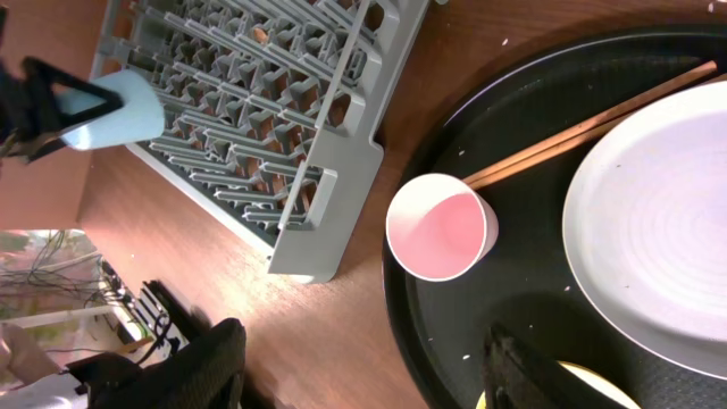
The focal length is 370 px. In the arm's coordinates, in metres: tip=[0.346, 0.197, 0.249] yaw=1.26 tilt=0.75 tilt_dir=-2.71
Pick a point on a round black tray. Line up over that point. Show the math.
Round black tray: pixel (518, 290)
Where the gripper would land: (522, 270)
Offset right in the picture ≈ -0.003 m
Offset up in the picture ≈ -0.017 m
Picture right, in the arm's axes = (cos(yaw), sin(yaw)) = (cos(1.26), sin(1.26)) = (0.306, 0.952)
Picture up, in the arm's axes = (-sin(yaw), cos(yaw)) = (-0.952, 0.306)
Move = offset right × picture right + offset up × picture up = -0.003 × (0.306, 0.952) + (-0.017) × (-0.952, 0.306) = (0.015, -0.008) m
New position = tip + move = (0.346, 0.197) + (0.015, -0.008) = (0.361, 0.189) m
Distance to move = √(0.015² + (-0.008)²) = 0.017 m
Lined up before moving (within 0.02 m)? 0.017 < 0.02, so yes
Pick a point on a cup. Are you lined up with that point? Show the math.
Cup: pixel (443, 231)
Where the gripper would land: (522, 270)
Offset right in the picture ≈ -0.053 m
Offset up in the picture ≈ 0.032 m
Picture right, in the arm's axes = (cos(yaw), sin(yaw)) = (cos(1.26), sin(1.26)) = (0.306, 0.952)
Picture up, in the arm's axes = (-sin(yaw), cos(yaw)) = (-0.952, 0.306)
Move = offset right × picture right + offset up × picture up = -0.053 × (0.306, 0.952) + 0.032 × (-0.952, 0.306) = (-0.047, -0.041) m
New position = tip + move = (0.346, 0.197) + (-0.047, -0.041) = (0.299, 0.156) m
Distance to move = √((-0.047)² + (-0.041)²) = 0.062 m
Lined up (within 0.02 m)? 0.062 ≥ 0.02, so no
